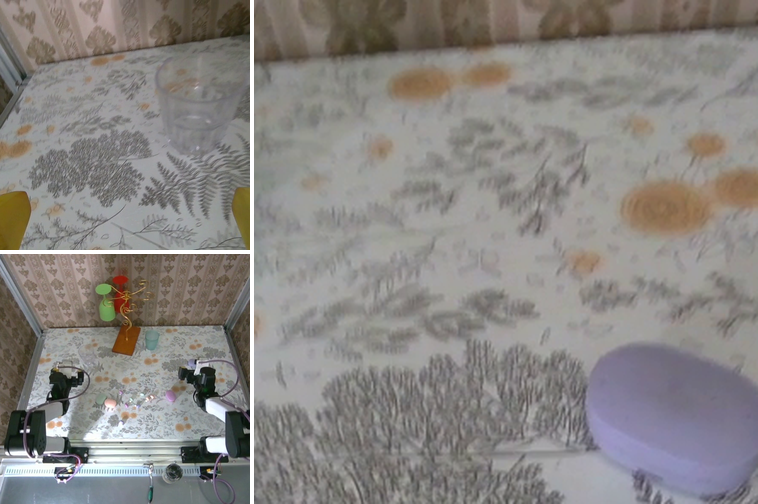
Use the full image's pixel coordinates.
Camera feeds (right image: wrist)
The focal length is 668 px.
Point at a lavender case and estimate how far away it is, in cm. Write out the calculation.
Pixel: (680, 417)
Endpoints: (648, 475), (704, 358)
Apparent span = sqrt((704 - 648)**2 + (475 - 358)**2) = 130 px
Real span ~ 4.3 cm
Depth = focal length * real span / apparent span = 668 * 4.3 / 130 = 22.1 cm
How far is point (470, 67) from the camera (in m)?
0.410
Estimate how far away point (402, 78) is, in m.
0.407
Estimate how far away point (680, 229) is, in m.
0.300
